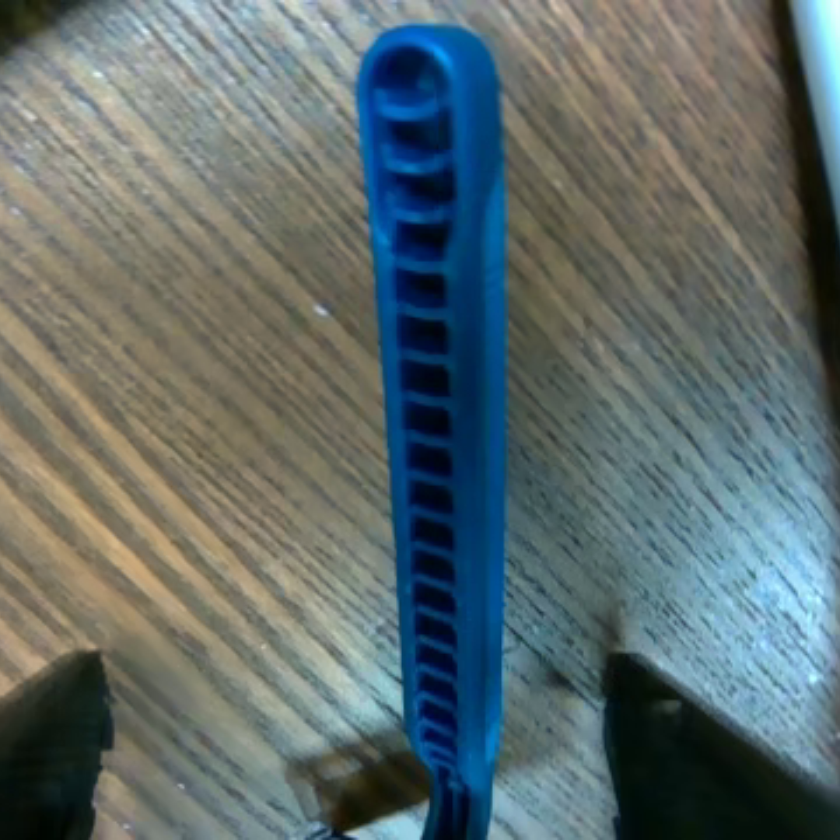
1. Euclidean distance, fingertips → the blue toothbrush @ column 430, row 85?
Roughly 7.0 centimetres
